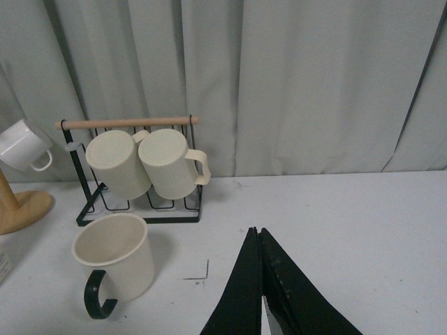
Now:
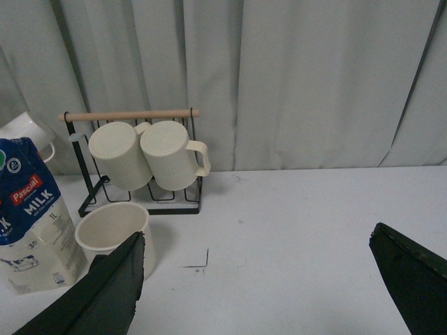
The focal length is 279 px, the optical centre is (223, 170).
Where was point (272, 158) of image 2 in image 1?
[273, 163]
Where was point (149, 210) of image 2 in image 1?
[147, 220]
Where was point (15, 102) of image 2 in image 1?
[11, 109]
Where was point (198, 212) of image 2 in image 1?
[198, 220]
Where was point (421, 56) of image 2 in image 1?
[425, 60]
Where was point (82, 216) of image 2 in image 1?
[79, 225]
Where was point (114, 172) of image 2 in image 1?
[111, 181]
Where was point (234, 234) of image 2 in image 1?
[234, 244]
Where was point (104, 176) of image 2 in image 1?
[102, 183]
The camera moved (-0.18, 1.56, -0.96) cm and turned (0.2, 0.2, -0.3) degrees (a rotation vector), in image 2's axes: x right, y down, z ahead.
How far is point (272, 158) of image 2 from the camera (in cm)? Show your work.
In image 1: (273, 163)
Lens distortion: small
Without the rotation = (273, 163) rotated by (-0.2, -0.2, 0.3) degrees = (272, 164)
Shift in y = 164 - 158 = 6 px, too small to triangulate
Estimated depth ~ 60.9 cm
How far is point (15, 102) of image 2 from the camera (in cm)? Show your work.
In image 1: (11, 109)
Lens distortion: small
Without the rotation = (11, 109) rotated by (-0.2, -0.2, 0.3) degrees = (10, 109)
Shift in y = 109 - 102 = 7 px, too small to triangulate
Estimated depth ~ 52.5 cm
